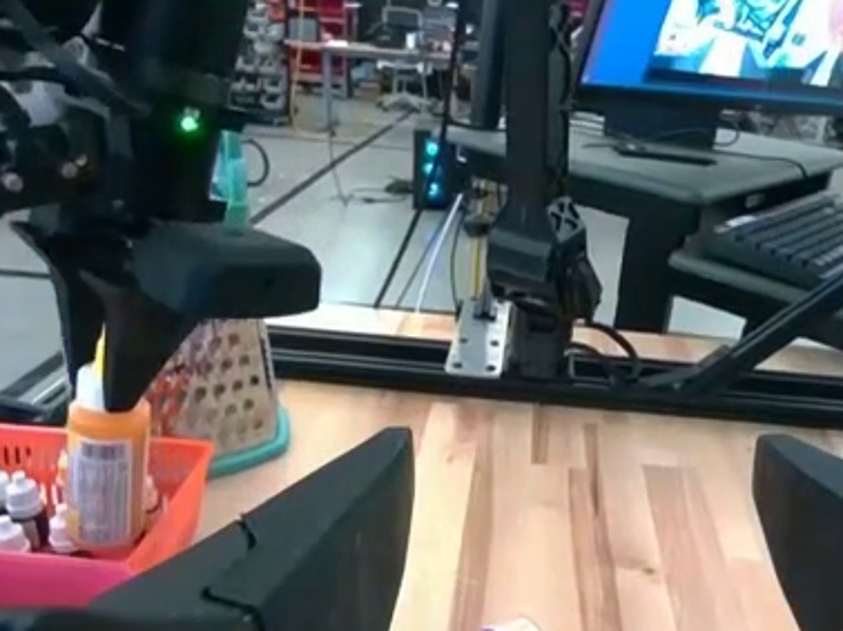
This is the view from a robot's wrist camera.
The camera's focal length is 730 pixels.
best vertical move in the frame to get away from the white cap at pixel [7, 538]: up
As the camera sees it, getting the white cap at pixel [7, 538] to the yellow bottle at pixel [105, 449] takes a move of 7 cm right, 5 cm up and 3 cm back.
